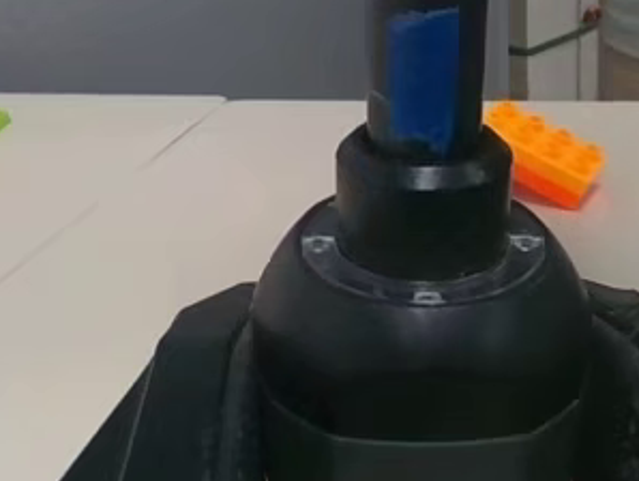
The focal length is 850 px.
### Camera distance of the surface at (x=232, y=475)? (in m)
0.067 m

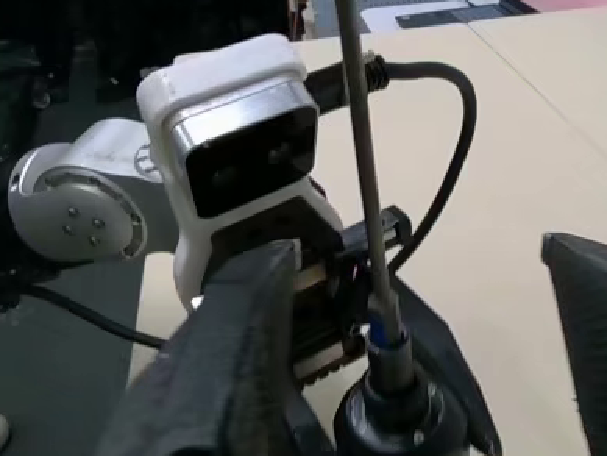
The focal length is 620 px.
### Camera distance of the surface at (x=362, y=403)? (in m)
0.164 m

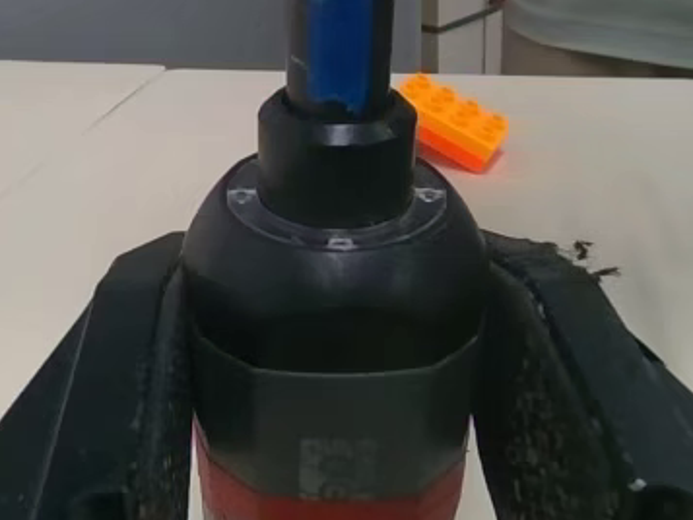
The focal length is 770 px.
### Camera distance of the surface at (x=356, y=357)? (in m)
0.074 m

